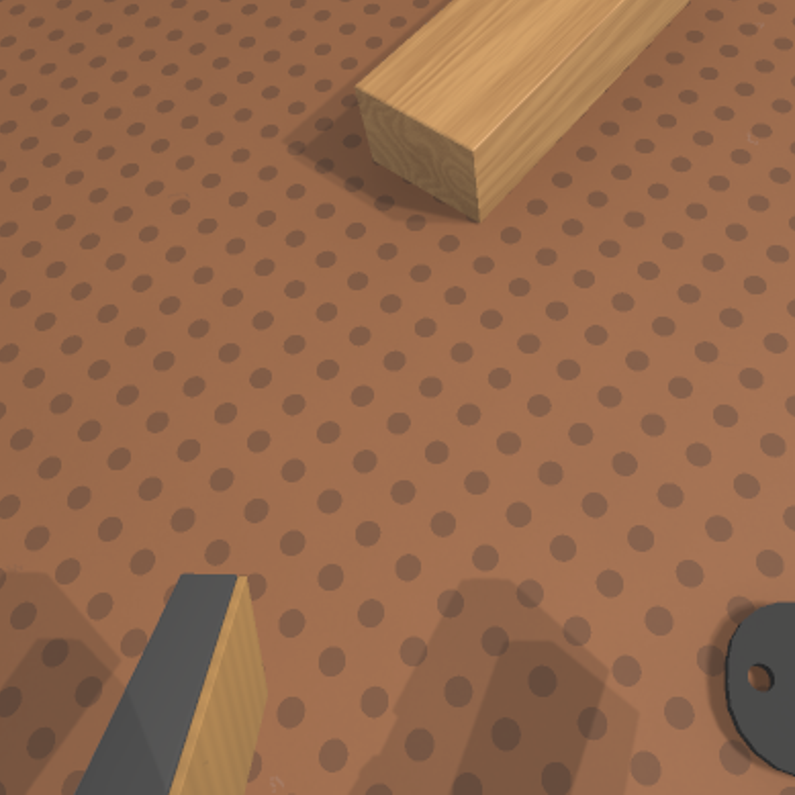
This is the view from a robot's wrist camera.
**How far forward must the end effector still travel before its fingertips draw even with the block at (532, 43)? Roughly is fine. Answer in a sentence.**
For the fingertips to be even with the block at (532, 43), the arm must advance 5 inches.

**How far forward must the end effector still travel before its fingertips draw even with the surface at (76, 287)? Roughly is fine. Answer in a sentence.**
For the fingertips to be even with the surface at (76, 287), the arm must advance 4 inches.

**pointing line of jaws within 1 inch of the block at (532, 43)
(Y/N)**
N

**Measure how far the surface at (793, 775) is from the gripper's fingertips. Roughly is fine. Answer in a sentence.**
Distance from the claw tips to the surface at (793, 775) is estimated at 2 inches.

